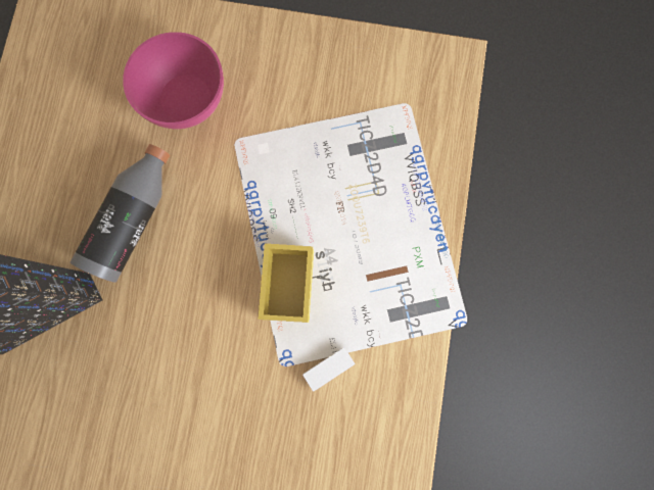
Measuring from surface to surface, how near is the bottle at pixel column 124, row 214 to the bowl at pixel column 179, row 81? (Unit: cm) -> 2.6 cm.
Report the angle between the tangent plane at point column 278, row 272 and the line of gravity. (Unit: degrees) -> 90°.
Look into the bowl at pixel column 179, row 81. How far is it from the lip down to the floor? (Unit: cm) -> 5.9 cm.
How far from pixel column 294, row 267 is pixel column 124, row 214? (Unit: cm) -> 22.8 cm.
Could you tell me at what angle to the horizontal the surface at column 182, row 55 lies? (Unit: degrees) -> 62°.
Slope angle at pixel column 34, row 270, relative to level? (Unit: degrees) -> 90°.
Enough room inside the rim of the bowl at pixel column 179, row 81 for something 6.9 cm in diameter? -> Yep.
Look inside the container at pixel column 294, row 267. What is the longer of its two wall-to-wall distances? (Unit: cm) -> 8.3 cm.
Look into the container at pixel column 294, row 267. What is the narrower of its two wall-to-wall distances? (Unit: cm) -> 4.9 cm.
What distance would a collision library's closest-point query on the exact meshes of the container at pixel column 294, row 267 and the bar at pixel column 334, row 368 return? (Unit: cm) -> 5.2 cm.
